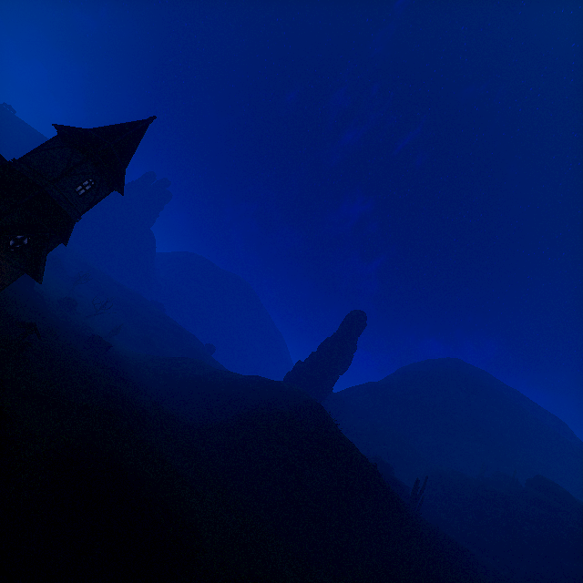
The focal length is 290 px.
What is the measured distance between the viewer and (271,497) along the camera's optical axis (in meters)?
26.9

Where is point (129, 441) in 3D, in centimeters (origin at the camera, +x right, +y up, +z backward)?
(-1174, -1088, -2116)

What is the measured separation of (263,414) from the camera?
39.8m

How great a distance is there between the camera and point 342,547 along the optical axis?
24.4 m

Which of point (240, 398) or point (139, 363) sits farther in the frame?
point (139, 363)

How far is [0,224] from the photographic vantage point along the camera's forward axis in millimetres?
17000

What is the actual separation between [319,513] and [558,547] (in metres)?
37.0

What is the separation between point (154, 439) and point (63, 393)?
8.51 m

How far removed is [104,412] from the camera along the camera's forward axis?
2297 centimetres

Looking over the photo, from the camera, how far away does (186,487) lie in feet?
67.3

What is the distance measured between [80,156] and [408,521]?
148 ft

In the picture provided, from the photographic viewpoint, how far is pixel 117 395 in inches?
1173

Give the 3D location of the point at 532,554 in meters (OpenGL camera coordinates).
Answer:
(31.25, -34.09, -37.81)

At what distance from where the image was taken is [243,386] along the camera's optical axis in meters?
55.8

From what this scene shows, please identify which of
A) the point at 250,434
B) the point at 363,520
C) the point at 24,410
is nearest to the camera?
the point at 24,410

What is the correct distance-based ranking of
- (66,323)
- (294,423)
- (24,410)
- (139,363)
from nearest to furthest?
(24,410), (294,423), (66,323), (139,363)

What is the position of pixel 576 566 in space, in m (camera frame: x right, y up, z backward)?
(34.97, -33.74, -35.81)

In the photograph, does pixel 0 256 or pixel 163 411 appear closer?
pixel 0 256

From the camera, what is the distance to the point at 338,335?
250 ft

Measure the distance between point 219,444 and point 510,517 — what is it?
44809 mm

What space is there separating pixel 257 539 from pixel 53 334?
2895cm

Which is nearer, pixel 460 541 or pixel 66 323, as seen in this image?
pixel 460 541

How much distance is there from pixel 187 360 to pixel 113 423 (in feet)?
149
